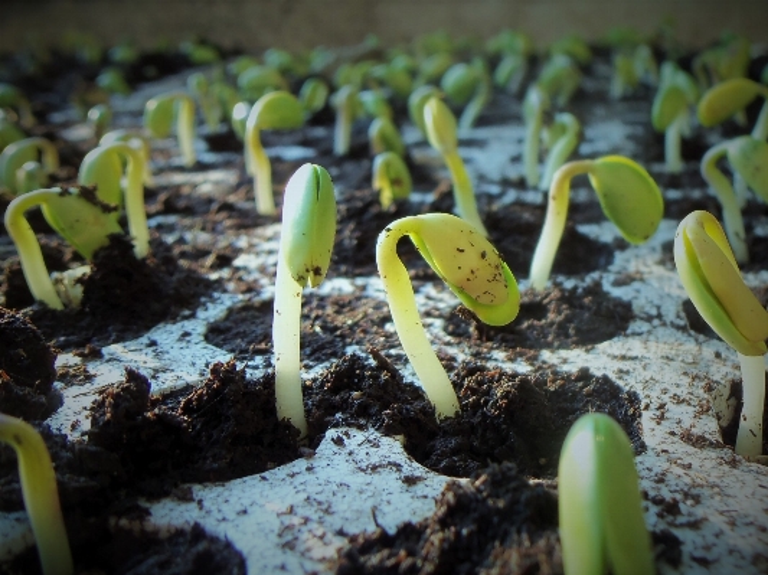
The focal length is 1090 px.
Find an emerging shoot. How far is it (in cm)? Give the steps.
Position in the image: (458, 275)
Endpoints: (441, 418), (445, 214)
Apparent size = sqrt((445 - 441)^2 + (418 - 214)^2) = 204 px
Actual size: about 3.2 cm
Distance = focal length * actual size / apparent size = 1090 * 3.2 / 204 = 17.1 cm
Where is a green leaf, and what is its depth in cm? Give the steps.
Position in the image: (627, 196)
Endpoints: (603, 157), (652, 235)
Apparent size = sqrt((652 - 603)^2 + (235 - 157)^2) = 92 px
Actual size: about 1.7 cm
Distance = focal length * actual size / apparent size = 1090 * 1.7 / 92 = 20.1 cm
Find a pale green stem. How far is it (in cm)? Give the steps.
Position in the image: (412, 320)
Endpoints: (385, 231), (443, 417)
Apparent size = sqrt((443 - 385)^2 + (417 - 231)^2) = 195 px
Actual size: about 3.2 cm
Distance = focal length * actual size / apparent size = 1090 * 3.2 / 195 = 17.9 cm
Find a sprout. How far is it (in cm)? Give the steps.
Position in the image: (298, 274)
Endpoints: (281, 418), (313, 165)
Apparent size = sqrt((313 - 281)^2 + (418 - 165)^2) = 255 px
Actual size: about 3.9 cm
Distance = focal length * actual size / apparent size = 1090 * 3.9 / 255 = 16.7 cm
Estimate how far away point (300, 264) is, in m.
0.161
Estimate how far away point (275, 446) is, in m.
0.184
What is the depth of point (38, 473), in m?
0.153
